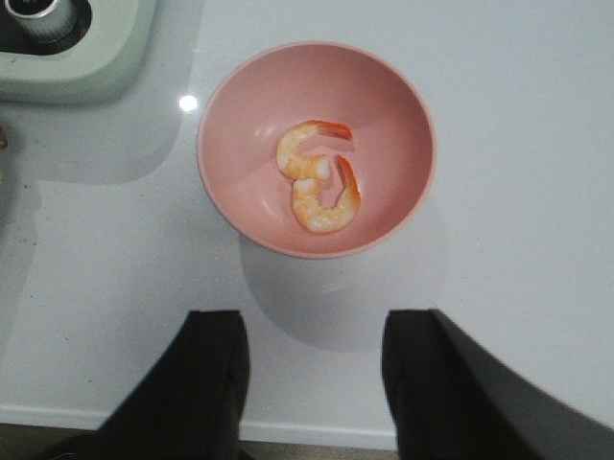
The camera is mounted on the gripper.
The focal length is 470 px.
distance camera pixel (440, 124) About 34.3 cm.
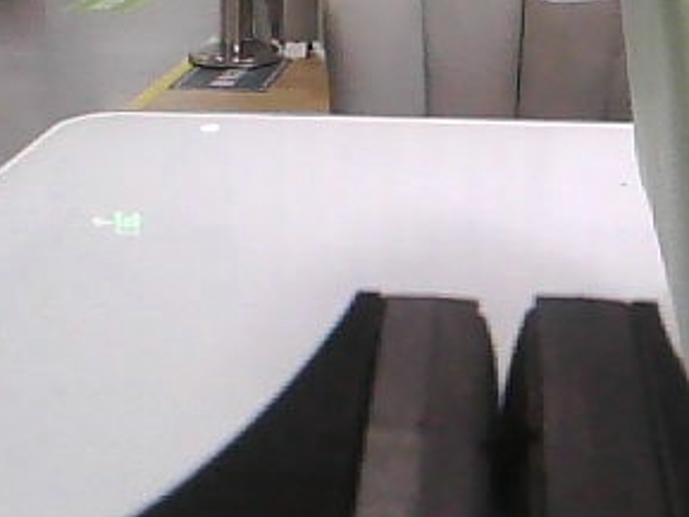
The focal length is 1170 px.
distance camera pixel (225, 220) About 75.9 cm.
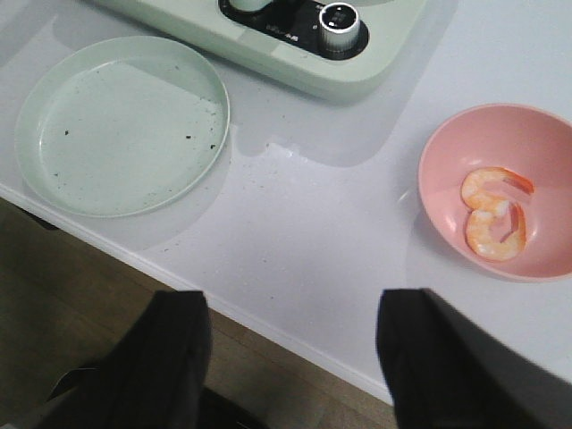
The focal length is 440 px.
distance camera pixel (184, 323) About 9.4 cm.
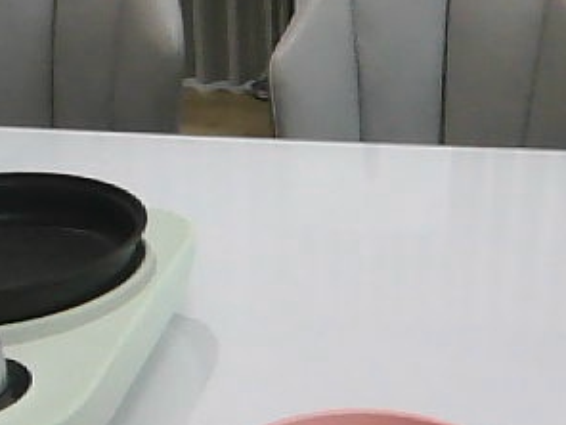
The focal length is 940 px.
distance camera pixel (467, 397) About 48.9 cm.
